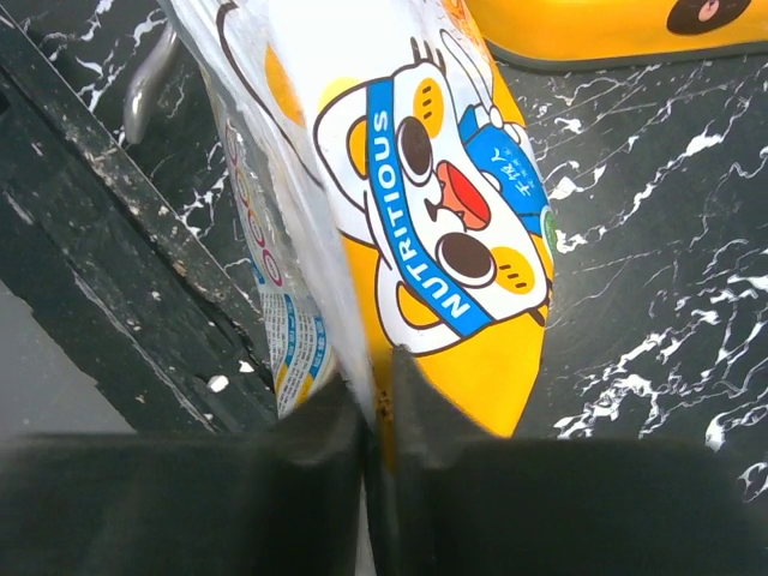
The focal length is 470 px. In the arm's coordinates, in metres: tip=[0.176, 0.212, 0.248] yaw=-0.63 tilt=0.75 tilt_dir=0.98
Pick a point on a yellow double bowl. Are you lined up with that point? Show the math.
Yellow double bowl: at (550, 35)
Where the gripper would land, going straight down: (394, 284)
Offset right in the image ≈ 0.112 m
Offset up in the image ≈ 0.181 m
Image right, in the arm's axes = (cos(yaw), sin(yaw)) = (cos(-0.63), sin(-0.63)) = (0.808, -0.589)
Image up, in the arm's axes = (-sin(yaw), cos(yaw)) = (0.589, 0.808)
Move = offset right * image right + offset up * image up = 0.112 * (0.808, -0.589) + 0.181 * (0.589, 0.808) = (0.197, 0.080) m
Goal = tip + move = (0.176, 0.212) + (0.197, 0.080) = (0.373, 0.292) m
Length of the move = sqrt(0.197^2 + 0.080^2) = 0.213 m
Lined up (within 0.02 m)? 0.213 >= 0.02, so no
